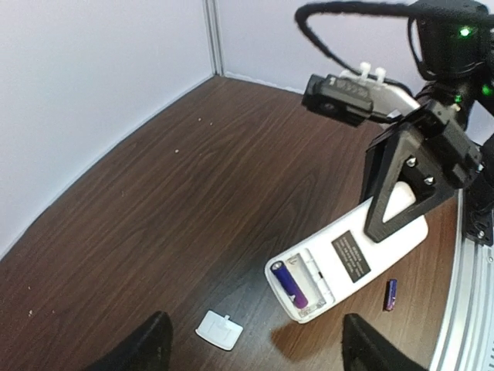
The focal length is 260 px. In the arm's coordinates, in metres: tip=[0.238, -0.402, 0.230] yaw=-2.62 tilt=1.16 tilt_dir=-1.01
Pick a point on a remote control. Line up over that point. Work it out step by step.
Remote control: pixel (351, 259)
Going straight down, the gripper lands at: (270, 366)
Gap right in the picture ≈ 0.064 m
Gap up in the picture ≈ 0.059 m
Picture right, in the arm's axes = (cos(yaw), sin(yaw)) = (cos(-2.62), sin(-2.62)) = (-0.867, -0.498)
Picture up, in the arm's axes = (-sin(yaw), cos(yaw)) = (0.498, -0.867)
Move = gap right · picture right + gap up · picture up = 0.064 · (-0.867, -0.498) + 0.059 · (0.498, -0.867) = (-0.026, -0.083) m
New position = tip + move = (0.238, -0.402) + (-0.026, -0.083) = (0.212, -0.485) m
Distance to move = √((-0.026)² + (-0.083)²) = 0.087 m
Lined up to begin with (within 0.02 m)? 0.087 ≥ 0.02, so no
